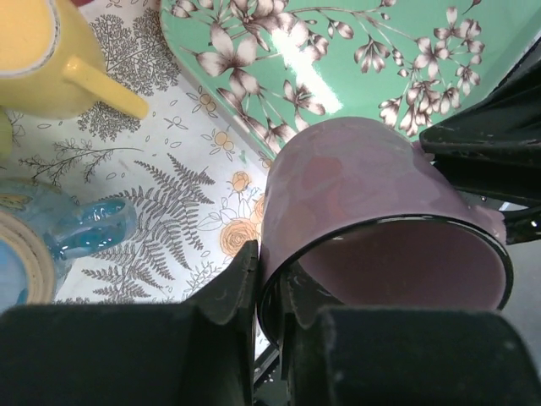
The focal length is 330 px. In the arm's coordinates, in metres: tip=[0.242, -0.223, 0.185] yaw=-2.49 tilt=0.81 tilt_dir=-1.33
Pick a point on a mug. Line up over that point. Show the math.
Mug: pixel (363, 187)
Where the gripper would land: (198, 202)
Offset right in the picture: about 0.014 m
Offset up in the picture: about 0.031 m
Picture right, in the arm's axes = (cos(yaw), sin(yaw)) = (cos(-2.49), sin(-2.49)) = (-0.795, -0.606)
Picture up, in the arm's axes = (-sin(yaw), cos(yaw)) = (0.606, -0.795)
Move = offset right * picture right + offset up * picture up = 0.014 * (-0.795, -0.606) + 0.031 * (0.606, -0.795) = (0.008, -0.033) m
Goal = tip + move = (0.242, -0.223) + (0.008, -0.033) = (0.250, -0.256) m
Length of the move = sqrt(0.008^2 + (-0.033)^2) = 0.034 m
Lined up before the move (within 0.02 m)? 0.034 >= 0.02, so no
